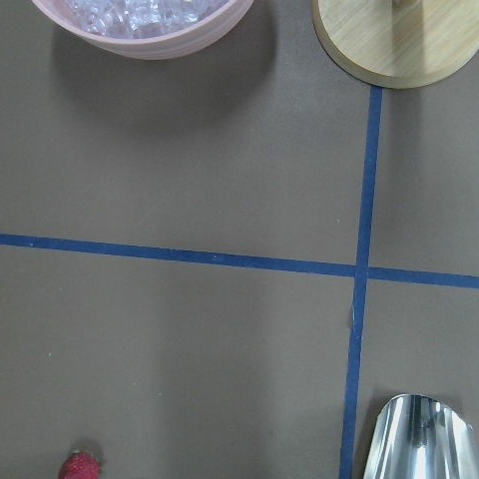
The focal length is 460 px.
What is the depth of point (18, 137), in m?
0.42
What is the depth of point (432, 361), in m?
0.38
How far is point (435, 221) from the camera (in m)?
0.39
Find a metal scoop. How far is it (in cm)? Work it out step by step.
Pixel: (421, 439)
Edge pixels: (372, 436), (474, 436)
Apparent size = 474 - 372 = 102 px
Physical size ≈ 8.2 cm
Distance = focal length * physical size / apparent size = 460 * 8.2 / 102 = 37.0 cm
